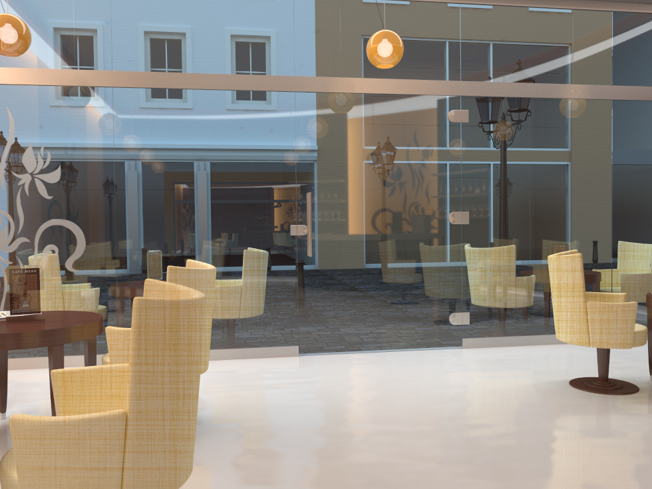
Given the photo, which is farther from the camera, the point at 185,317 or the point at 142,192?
the point at 142,192

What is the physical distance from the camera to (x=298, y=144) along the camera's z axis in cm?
556

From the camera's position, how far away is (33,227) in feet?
17.1

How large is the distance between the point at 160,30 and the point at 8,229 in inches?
87.2

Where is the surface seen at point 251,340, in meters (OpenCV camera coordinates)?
(-0.70, 0.91, 5.53)

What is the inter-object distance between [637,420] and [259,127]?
12.5 ft

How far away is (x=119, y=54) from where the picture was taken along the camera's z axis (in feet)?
17.3

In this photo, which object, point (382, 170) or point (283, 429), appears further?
point (382, 170)

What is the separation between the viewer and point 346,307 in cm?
567

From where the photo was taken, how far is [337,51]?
18.4 ft

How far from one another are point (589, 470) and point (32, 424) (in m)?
2.54

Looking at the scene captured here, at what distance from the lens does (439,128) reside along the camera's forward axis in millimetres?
5778

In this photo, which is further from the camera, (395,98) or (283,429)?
(395,98)

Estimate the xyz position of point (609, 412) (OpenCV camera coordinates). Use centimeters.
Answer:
(183, 109, 381)

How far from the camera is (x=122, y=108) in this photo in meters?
5.30

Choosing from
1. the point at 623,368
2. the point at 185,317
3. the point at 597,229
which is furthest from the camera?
the point at 597,229

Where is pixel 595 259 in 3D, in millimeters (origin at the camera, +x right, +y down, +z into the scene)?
(2773, 151, 6080)

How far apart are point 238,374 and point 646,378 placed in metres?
3.27

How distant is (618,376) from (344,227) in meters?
2.65

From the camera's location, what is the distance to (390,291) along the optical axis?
18.8 feet

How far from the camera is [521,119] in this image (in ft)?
19.4

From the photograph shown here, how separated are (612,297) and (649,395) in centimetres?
81

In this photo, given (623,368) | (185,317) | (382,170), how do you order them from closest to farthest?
1. (185,317)
2. (623,368)
3. (382,170)
